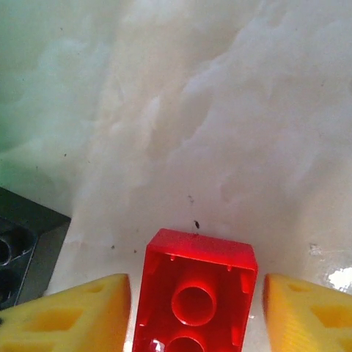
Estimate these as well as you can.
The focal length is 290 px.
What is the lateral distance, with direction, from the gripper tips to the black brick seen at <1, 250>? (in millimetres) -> Estimate: 61 mm to the left.
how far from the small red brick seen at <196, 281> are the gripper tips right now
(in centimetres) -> It measures 1.2 cm.
